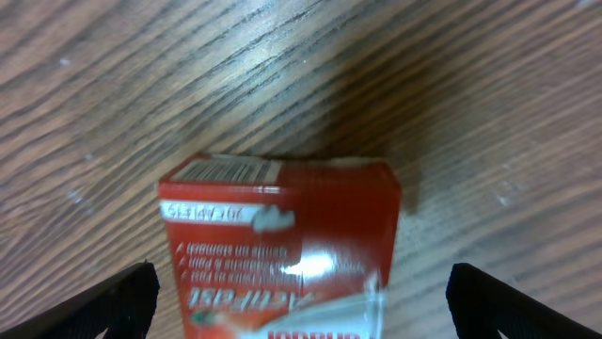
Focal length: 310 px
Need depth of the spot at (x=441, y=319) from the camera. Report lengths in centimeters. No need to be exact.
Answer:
13cm
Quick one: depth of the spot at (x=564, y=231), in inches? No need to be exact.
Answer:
4in
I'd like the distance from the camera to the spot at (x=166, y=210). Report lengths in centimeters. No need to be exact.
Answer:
9cm
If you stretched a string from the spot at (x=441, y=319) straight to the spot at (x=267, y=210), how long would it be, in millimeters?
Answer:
103mm
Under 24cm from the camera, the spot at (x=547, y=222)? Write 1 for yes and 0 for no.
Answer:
1
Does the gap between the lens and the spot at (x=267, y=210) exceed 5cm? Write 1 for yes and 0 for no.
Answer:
1
